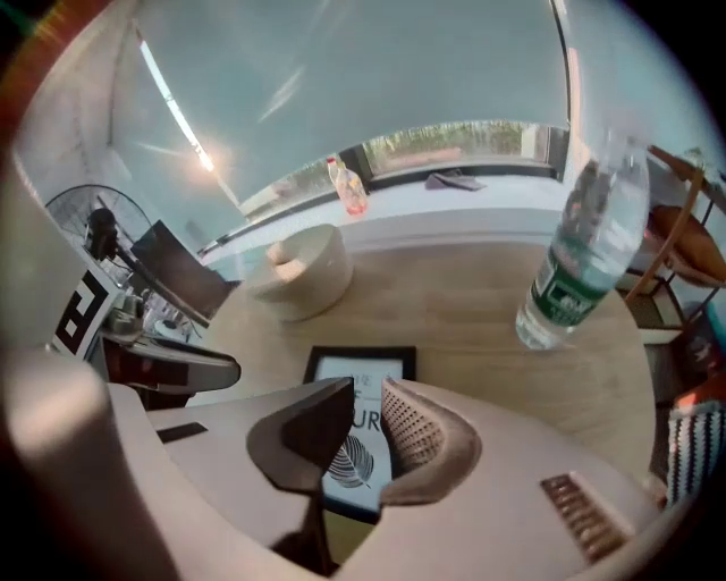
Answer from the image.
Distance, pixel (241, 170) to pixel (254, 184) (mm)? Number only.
136
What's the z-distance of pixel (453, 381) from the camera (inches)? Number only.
7.4
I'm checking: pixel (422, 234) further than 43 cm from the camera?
yes
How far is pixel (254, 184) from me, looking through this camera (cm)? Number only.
94.8
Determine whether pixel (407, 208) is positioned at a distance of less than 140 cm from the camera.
yes
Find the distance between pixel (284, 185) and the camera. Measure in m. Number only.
1.158
